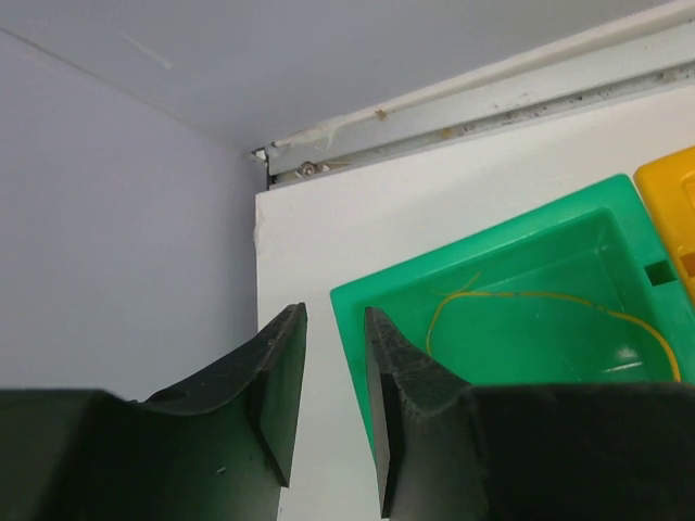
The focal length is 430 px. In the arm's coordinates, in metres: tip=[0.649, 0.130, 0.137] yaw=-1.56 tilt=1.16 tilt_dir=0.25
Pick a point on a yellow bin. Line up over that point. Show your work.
Yellow bin: at (665, 181)
Going straight down, the gripper lands at: (370, 318)
Error right in the image: about 0.103 m
Error up in the image: about 0.037 m
Image right, in the arm's axes = (cos(yaw), sin(yaw)) = (cos(-1.56), sin(-1.56)) = (0.011, -1.000)
Image up, in the arm's axes = (-sin(yaw), cos(yaw)) = (1.000, 0.011)
Move = error right * image right + error up * image up = 0.103 * (0.011, -1.000) + 0.037 * (1.000, 0.011) = (0.038, -0.103) m
Target = tip + move = (0.649, 0.130) + (0.038, -0.103) = (0.687, 0.027) m
Distance to move = sqrt(0.038^2 + (-0.103)^2) = 0.110 m
Lined up to begin with (within 0.02 m)? 0.110 >= 0.02, so no
